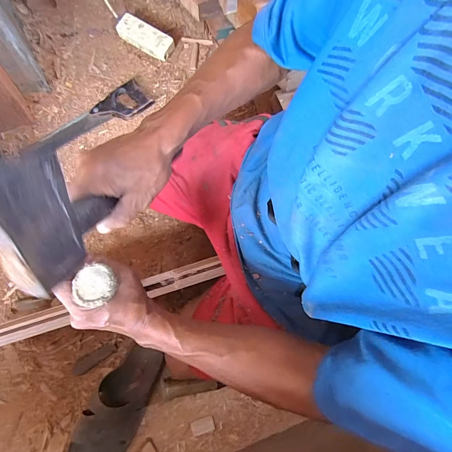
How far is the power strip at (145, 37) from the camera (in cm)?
83.5
